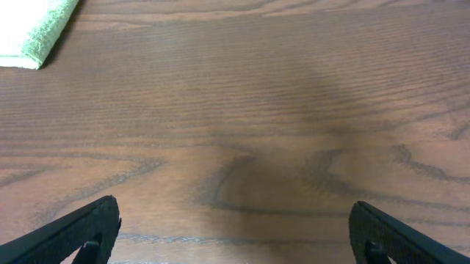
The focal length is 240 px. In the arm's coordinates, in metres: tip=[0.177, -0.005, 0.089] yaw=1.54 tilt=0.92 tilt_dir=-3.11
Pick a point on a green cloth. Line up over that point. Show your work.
Green cloth: pixel (33, 18)
Spot straight below the gripper: (242, 236)
Offset right in the picture ≈ -0.242 m
Offset up in the picture ≈ 0.230 m
Picture right, in the arm's axes = (cos(yaw), sin(yaw)) = (cos(1.54), sin(1.54)) = (0.031, 1.000)
Picture up, in the arm's axes = (-sin(yaw), cos(yaw)) = (-1.000, 0.031)
Move = offset right * picture right + offset up * picture up = -0.242 * (0.031, 1.000) + 0.230 * (-1.000, 0.031) = (-0.238, -0.235) m
Target = tip + move = (0.177, -0.005) + (-0.238, -0.235) = (-0.061, -0.240) m
Distance to move = sqrt((-0.238)^2 + (-0.235)^2) = 0.334 m
Lined up before moving (within 0.02 m)? 0.334 >= 0.02, so no
